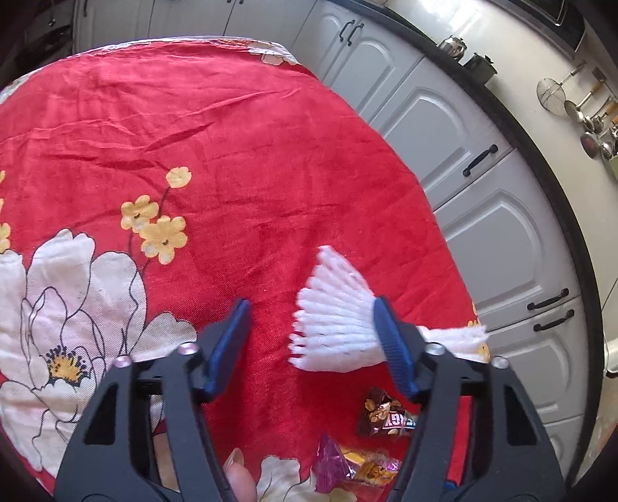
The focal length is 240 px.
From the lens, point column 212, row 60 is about 20.5 centimetres away.
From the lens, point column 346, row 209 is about 17.5 centimetres away.
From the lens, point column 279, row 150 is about 17.3 centimetres away.
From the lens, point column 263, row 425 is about 9.2 centimetres away.
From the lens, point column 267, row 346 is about 11.1 centimetres away.
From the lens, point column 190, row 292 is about 10.7 centimetres away.
